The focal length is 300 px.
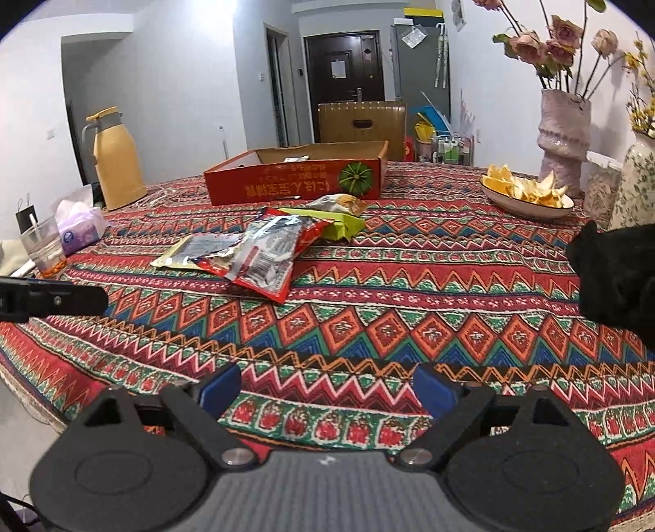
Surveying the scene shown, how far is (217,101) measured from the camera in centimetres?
243.4

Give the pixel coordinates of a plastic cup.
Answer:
(43, 250)

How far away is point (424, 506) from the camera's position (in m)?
0.04

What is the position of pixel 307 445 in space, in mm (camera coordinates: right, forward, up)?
(-12, 160, -86)

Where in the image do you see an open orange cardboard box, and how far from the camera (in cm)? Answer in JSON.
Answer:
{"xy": [295, 184], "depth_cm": 49.2}

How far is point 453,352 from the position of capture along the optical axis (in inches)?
8.07

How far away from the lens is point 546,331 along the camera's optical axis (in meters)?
0.20

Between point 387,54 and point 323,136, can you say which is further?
point 387,54

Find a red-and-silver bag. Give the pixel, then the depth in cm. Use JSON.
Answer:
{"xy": [266, 258], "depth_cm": 28.3}

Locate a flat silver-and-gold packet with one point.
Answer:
[193,250]

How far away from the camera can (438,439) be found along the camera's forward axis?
0.203 ft

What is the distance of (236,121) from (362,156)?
2573mm

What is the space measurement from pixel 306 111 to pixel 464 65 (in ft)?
10.29

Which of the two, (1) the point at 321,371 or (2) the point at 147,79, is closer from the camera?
(1) the point at 321,371

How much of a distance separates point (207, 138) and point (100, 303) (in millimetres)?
3226

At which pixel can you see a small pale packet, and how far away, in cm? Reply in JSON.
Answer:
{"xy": [340, 203], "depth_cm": 42.9}

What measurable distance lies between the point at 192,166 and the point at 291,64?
2.18 meters

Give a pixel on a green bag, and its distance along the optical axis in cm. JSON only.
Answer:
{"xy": [340, 223], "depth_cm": 35.7}

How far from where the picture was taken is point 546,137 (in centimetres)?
47.0

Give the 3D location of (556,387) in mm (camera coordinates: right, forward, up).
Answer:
(159, 161, -65)

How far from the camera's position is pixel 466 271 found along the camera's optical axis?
0.28 metres

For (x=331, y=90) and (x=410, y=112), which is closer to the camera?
(x=410, y=112)

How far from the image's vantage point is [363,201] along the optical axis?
47.4cm
